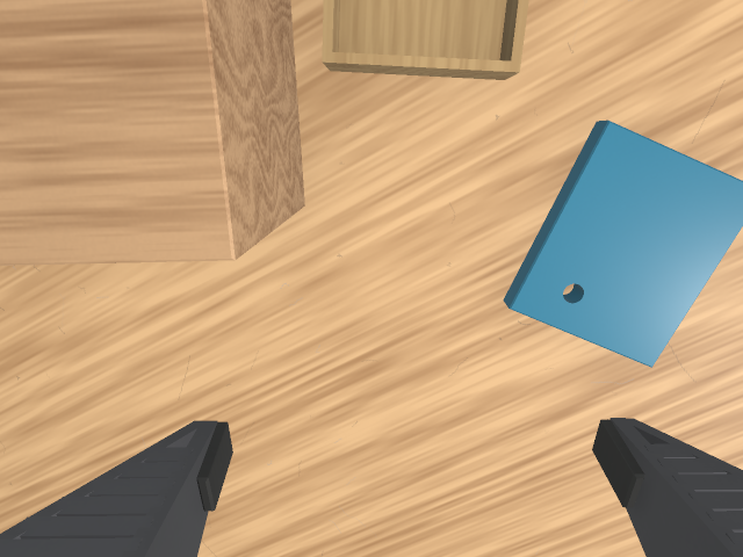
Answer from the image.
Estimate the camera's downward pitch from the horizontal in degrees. About 74 degrees
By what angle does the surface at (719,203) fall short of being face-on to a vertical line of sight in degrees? About 0 degrees
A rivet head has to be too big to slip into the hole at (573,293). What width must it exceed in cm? About 0.7 cm
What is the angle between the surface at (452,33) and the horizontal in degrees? About 0 degrees
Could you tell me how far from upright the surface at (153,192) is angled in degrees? About 90 degrees
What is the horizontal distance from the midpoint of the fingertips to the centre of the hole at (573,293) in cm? About 5.5 cm
